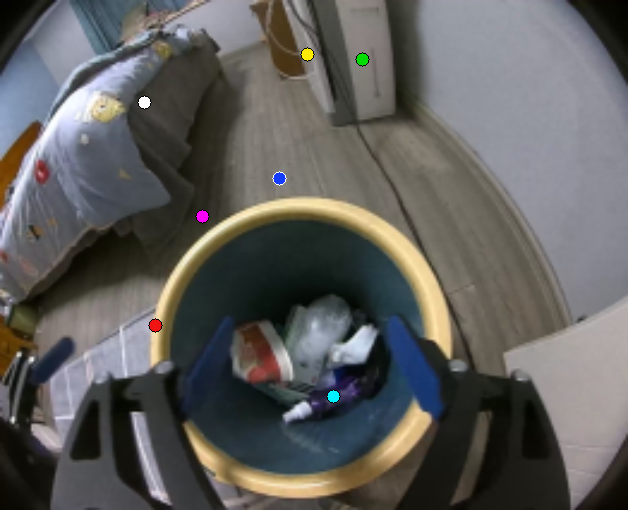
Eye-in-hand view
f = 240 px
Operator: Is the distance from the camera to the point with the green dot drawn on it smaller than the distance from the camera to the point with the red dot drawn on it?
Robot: Nope
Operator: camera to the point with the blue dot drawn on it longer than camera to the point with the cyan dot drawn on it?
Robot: Yep
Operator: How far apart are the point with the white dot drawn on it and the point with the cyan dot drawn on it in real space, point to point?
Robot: About 85.6 cm
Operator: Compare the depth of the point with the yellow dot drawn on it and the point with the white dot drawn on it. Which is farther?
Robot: The point with the yellow dot drawn on it
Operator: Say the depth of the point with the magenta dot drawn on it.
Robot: About 64.2 cm
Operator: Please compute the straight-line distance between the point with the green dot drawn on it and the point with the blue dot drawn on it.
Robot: About 43.2 cm
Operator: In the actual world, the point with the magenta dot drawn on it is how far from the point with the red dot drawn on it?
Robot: About 51.0 cm
